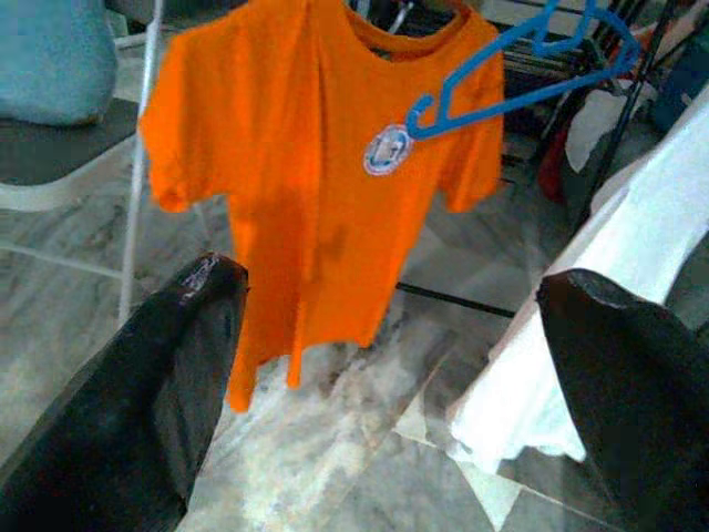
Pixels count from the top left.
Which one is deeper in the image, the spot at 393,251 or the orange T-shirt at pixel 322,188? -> The spot at 393,251
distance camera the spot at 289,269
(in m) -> 0.582 m
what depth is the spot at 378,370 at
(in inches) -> 37.5 in
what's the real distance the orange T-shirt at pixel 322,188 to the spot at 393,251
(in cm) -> 20.7 cm
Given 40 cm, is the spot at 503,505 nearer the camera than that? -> No
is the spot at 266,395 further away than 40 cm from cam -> Yes
